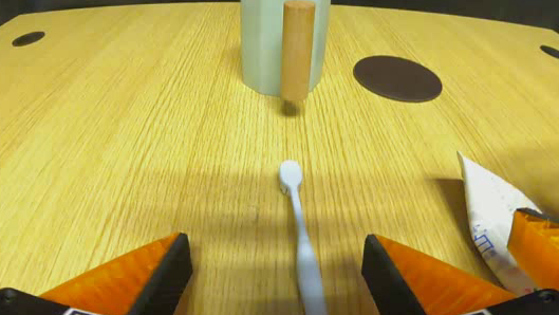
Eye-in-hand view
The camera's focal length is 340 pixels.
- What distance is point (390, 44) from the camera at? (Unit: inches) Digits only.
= 15.4
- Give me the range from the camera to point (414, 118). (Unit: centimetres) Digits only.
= 28.1
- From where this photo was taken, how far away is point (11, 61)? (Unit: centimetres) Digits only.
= 34.8
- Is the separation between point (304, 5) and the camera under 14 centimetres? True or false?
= False
